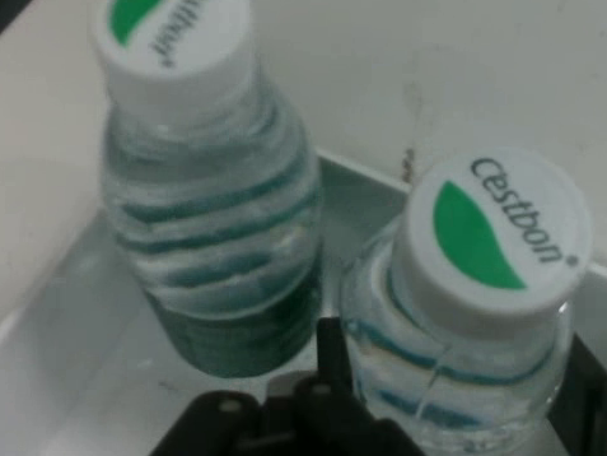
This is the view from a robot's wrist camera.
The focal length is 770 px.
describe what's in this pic Two clear plastic bottles with white caps stand in a pale grey container, with dark gripper parts at the bottom of the view.
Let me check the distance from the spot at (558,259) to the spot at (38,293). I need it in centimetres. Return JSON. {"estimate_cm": 16.5}
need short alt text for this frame A pair of Cestbon bottles in a light-coloured bin, seen from a gripper camera.
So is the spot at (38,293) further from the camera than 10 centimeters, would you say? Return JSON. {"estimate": true}
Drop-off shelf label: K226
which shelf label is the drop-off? The drop-off shelf label is K226.
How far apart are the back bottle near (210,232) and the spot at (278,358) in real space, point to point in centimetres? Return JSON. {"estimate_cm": 8.4}
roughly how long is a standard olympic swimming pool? An Olympic swimming pool is 50 metres long.
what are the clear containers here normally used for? Holding drinking water
